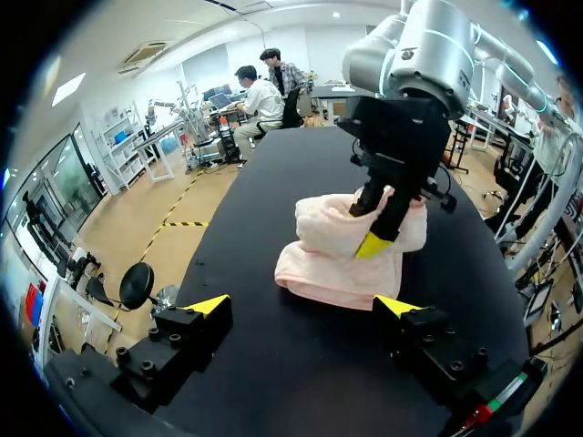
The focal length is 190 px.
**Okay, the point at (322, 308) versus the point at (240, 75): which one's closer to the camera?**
The point at (322, 308)

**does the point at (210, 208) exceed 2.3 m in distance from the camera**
No

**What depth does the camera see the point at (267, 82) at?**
Around 1.55 m

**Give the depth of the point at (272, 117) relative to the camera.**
Around 1.76 m

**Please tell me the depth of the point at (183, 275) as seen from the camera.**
Around 1.27 m

